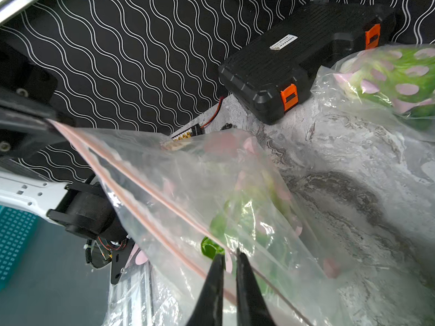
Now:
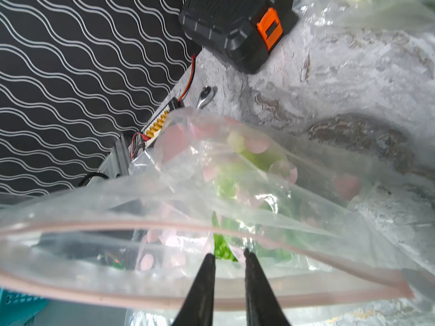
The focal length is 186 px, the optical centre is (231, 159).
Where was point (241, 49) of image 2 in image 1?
[265, 104]
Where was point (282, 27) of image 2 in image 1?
[298, 98]
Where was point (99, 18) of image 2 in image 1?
[160, 50]
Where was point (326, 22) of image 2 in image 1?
[332, 105]
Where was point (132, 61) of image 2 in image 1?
[171, 86]
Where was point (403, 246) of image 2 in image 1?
[367, 281]
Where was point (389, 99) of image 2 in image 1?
[369, 170]
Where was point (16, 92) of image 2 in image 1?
[72, 83]
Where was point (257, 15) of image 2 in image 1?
[282, 85]
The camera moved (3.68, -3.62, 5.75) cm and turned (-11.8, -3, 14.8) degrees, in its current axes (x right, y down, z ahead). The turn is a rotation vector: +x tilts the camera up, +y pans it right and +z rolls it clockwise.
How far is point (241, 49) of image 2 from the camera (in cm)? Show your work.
Match in image 1: (265, 104)
Lens distortion: small, but non-square pixels can throw off triangulation
Depth by eye ~ 30.8 cm
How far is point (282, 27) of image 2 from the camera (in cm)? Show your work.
Match in image 1: (298, 98)
Lens distortion: small, but non-square pixels can throw off triangulation
Depth by eye ~ 32.0 cm
